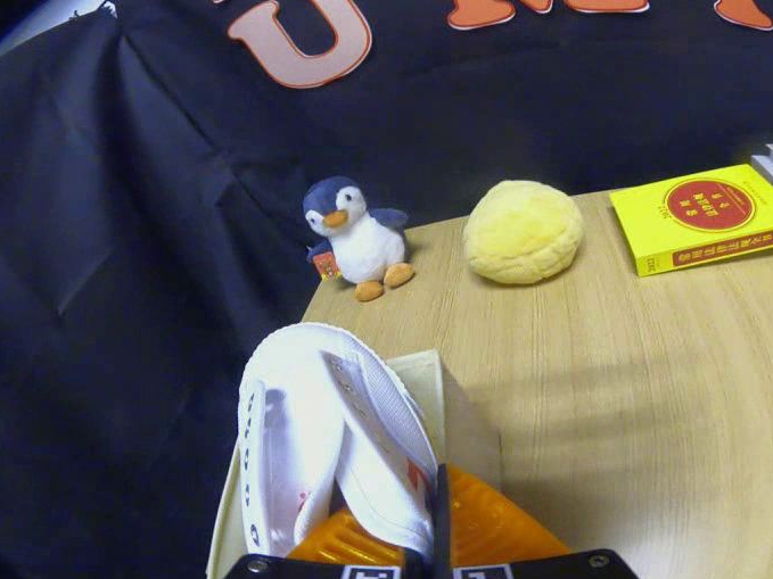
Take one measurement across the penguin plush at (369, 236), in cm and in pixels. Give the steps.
True span: about 13.6 cm
Edge pixels: (321, 242), (402, 232)
Span in the image = sqrt((402 - 321)^2 + (242 - 232)^2) = 82 px
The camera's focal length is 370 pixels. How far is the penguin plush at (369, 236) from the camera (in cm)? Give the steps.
Distance = focal length * true span / span in the image = 370 * 13.6 / 82 = 61.4 cm
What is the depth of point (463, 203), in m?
0.747
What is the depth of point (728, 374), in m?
0.296
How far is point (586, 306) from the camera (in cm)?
44.0
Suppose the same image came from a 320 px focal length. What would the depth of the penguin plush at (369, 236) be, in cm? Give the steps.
Distance = focal length * true span / span in the image = 320 * 13.6 / 82 = 53.1 cm
